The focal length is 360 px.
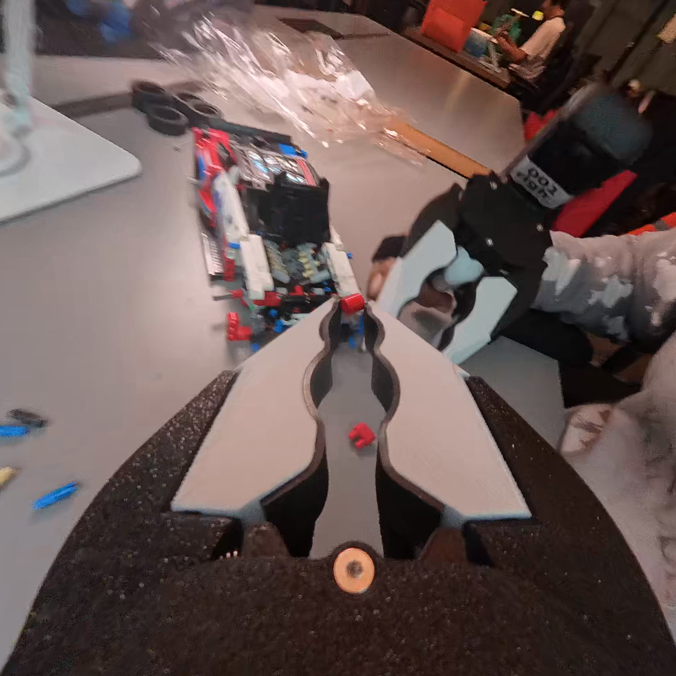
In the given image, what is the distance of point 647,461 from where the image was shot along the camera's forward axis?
239 mm

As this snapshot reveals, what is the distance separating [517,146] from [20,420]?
106.1 centimetres

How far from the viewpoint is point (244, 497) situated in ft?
0.216

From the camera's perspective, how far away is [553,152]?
195 mm

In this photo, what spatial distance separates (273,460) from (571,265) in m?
0.406

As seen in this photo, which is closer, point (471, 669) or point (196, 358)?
point (471, 669)

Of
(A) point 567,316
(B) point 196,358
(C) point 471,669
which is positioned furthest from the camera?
(A) point 567,316

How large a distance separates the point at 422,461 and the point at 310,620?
0.035 metres

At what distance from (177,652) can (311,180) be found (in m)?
0.332

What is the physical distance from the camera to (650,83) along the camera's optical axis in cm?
437.1

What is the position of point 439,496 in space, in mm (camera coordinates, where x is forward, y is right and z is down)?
(65, 19, 29)

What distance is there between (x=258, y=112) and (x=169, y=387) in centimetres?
50.2

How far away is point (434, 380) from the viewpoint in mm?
92

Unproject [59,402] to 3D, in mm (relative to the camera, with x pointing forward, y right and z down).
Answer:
(209, -156, 37)

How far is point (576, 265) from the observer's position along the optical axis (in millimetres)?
367

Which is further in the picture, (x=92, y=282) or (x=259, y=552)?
(x=92, y=282)

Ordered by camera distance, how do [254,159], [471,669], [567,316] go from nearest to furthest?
[471,669] → [254,159] → [567,316]

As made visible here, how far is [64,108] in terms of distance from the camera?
1.302ft

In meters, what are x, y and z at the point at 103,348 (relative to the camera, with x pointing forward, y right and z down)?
(0.237, -0.150, 0.007)

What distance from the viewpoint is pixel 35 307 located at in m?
0.241

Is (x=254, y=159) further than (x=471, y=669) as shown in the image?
Yes

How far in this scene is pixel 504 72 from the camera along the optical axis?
254.0cm
